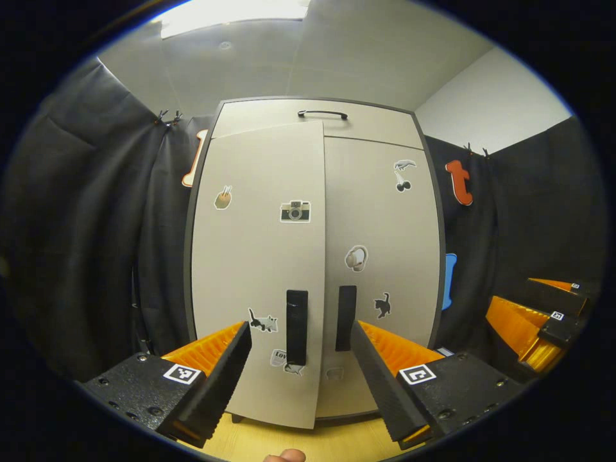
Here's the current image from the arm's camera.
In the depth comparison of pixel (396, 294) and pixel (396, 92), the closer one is pixel (396, 294).
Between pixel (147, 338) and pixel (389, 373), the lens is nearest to pixel (389, 373).
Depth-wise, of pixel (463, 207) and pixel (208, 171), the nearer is pixel (208, 171).
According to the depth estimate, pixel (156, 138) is 66 cm from the camera.
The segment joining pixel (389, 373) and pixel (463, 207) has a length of 77 cm.
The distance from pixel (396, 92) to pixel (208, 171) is 173 cm.
